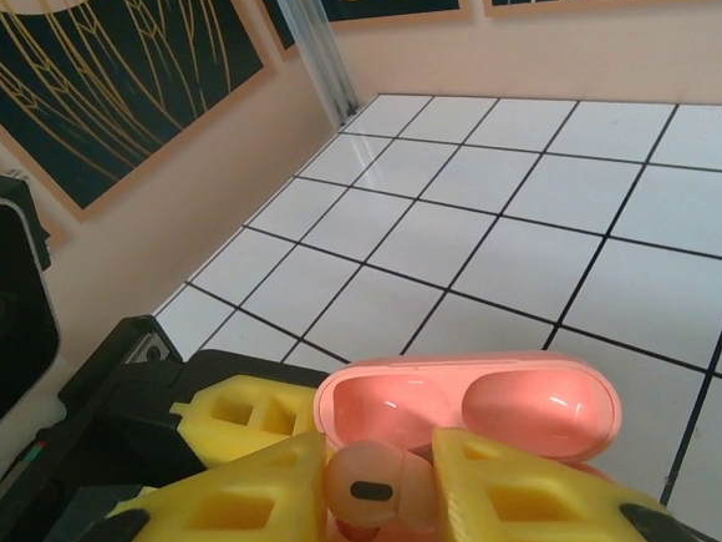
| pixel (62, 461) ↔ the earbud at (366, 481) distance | 0.071 meters |
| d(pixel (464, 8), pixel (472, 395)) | 0.578 meters |
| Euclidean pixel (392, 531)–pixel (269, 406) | 0.044 meters |
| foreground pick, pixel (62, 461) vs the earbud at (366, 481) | the earbud at (366, 481) |
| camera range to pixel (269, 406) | 0.118 meters |
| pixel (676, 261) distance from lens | 0.372 meters |
